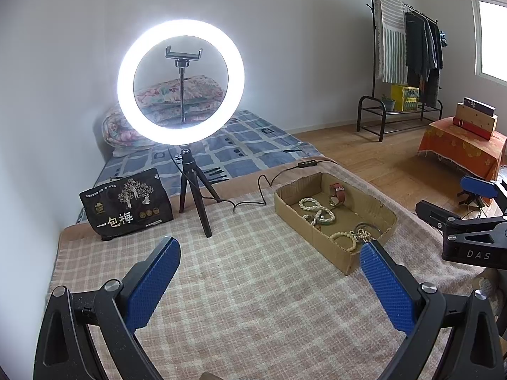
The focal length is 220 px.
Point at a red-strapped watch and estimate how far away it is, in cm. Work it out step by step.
Pixel: (337, 193)
Opposite edges: (336, 182), (337, 206)
Size in the image = √((337 − 336)² + (206 − 182)²) = 24 px
True size ≈ 6.0 cm
Distance from the camera = focal length × true size ÷ size in the image = 220 × 6.0 ÷ 24 = 55.0 cm
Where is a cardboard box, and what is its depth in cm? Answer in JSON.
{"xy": [360, 208], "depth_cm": 50.3}
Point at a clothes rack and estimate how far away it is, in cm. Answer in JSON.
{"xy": [378, 111], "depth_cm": 182.1}
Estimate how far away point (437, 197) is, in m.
1.038
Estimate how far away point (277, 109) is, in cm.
186.2
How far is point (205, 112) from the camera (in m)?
1.141
